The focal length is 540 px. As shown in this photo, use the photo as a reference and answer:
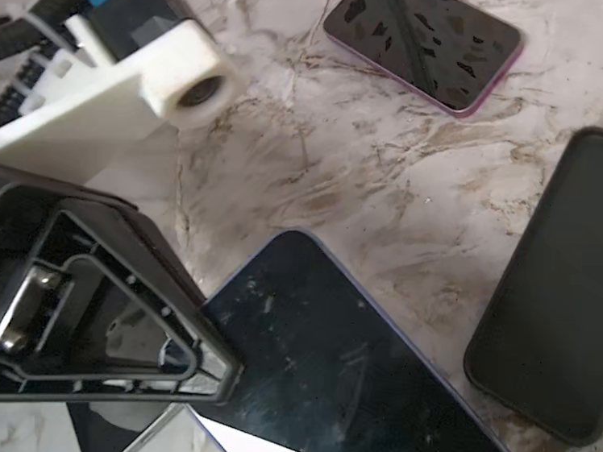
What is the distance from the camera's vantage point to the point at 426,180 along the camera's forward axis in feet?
1.071

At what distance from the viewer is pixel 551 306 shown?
259 mm

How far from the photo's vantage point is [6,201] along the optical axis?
198mm

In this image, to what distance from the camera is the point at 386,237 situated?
12.85 inches

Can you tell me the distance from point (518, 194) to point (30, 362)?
227mm

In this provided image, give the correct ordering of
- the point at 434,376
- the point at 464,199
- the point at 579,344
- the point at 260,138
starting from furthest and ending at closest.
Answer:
the point at 260,138, the point at 464,199, the point at 579,344, the point at 434,376

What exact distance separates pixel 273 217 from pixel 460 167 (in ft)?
0.416

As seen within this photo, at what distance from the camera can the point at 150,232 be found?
0.810 feet

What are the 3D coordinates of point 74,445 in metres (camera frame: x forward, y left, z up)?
(0.382, 0.123, -0.119)

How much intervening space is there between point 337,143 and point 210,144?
0.345 feet

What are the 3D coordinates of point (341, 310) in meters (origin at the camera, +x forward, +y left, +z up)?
(0.209, -0.017, -0.029)

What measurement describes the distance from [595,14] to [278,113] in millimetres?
231

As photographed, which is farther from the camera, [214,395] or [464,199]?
[464,199]

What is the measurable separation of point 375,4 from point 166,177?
0.192 m

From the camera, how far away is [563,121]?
0.293 metres

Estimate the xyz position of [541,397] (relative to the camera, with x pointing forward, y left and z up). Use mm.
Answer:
(246, -114, -79)

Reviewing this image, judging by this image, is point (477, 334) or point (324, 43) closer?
point (477, 334)

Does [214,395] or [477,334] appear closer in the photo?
[214,395]

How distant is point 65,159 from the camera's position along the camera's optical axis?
0.774 ft

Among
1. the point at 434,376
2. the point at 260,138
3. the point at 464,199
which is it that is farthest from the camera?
the point at 260,138

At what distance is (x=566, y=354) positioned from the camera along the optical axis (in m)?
0.246

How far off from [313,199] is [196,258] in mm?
86

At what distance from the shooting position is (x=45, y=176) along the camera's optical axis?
0.236 m
